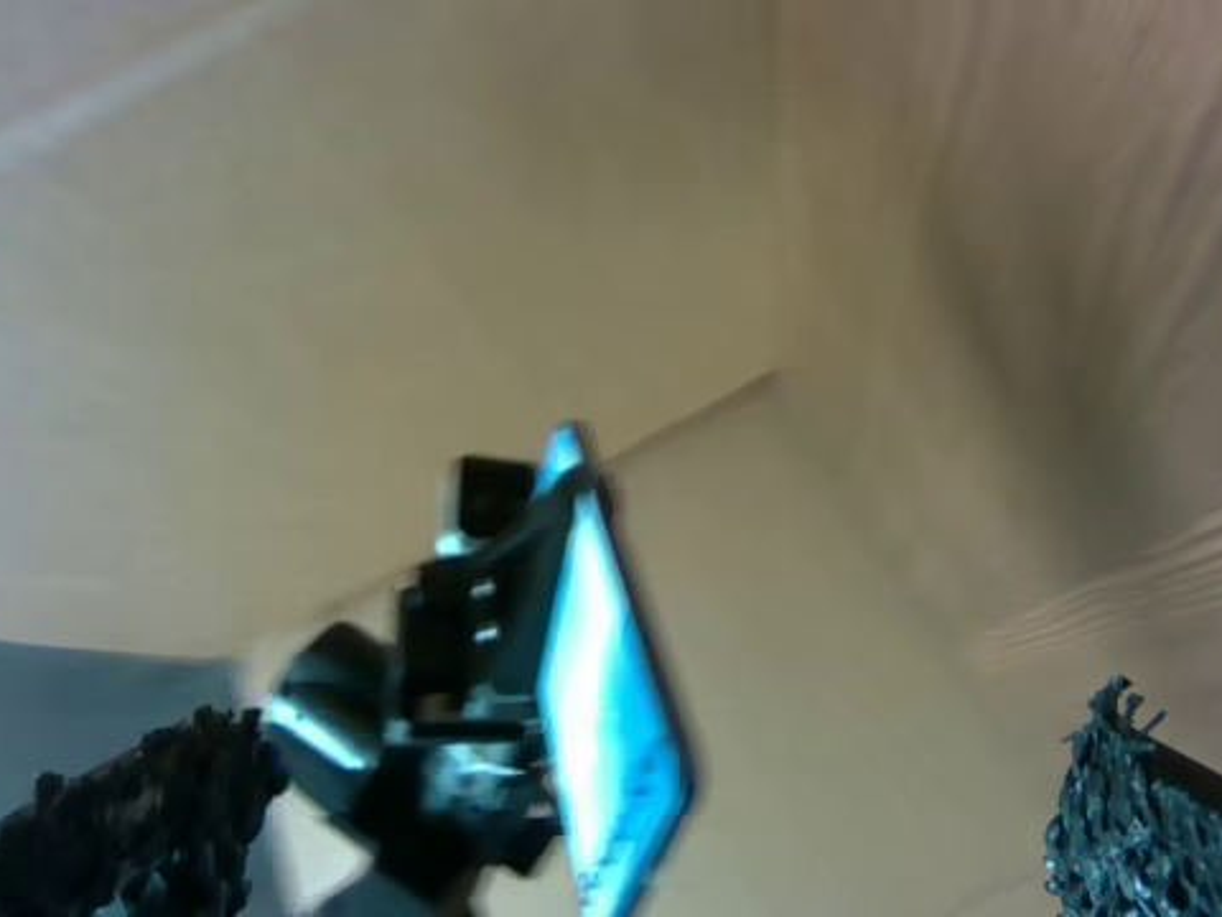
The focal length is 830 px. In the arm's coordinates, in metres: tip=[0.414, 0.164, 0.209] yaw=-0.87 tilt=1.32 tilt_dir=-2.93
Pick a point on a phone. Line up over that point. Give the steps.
Phone: at (614, 729)
Spot straight below the gripper: right of the image
Gap right in the image: about 0.016 m (as if seen from straight overhead; perspective puts the point's pixel left of the landing spot)
Gap up in the image: about -0.151 m
Image right, in the arm's axes = (cos(yaw), sin(yaw)) = (cos(-0.87), sin(-0.87)) = (0.645, -0.764)
Image up, in the arm's axes = (-sin(yaw), cos(yaw)) = (0.764, 0.645)
Move = gap right * image right + gap up * image up = 0.016 * (0.645, -0.764) + (-0.151) * (0.764, 0.645) = (-0.105, -0.110) m
Goal = tip + move = (0.414, 0.164) + (-0.105, -0.110) = (0.309, 0.054) m
Length of the move = sqrt((-0.105)^2 + (-0.110)^2) = 0.152 m
Lined up before the move (within 0.02 m)? 0.152 >= 0.02, so no
